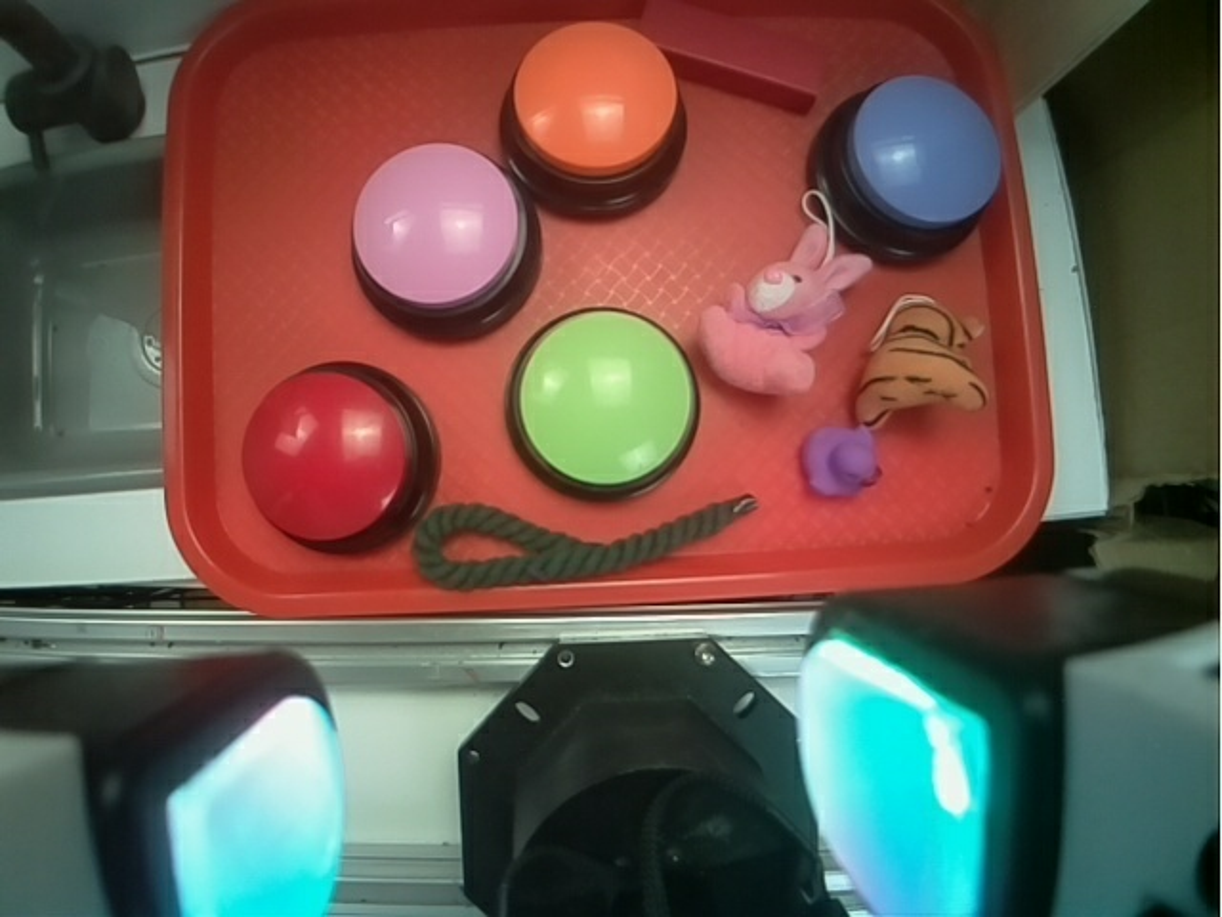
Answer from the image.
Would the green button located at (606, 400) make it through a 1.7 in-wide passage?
No.
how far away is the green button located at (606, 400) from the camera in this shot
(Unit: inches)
10.4 in.
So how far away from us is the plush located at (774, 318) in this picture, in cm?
27.0 cm.
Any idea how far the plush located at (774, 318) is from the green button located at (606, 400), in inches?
3.2 in.
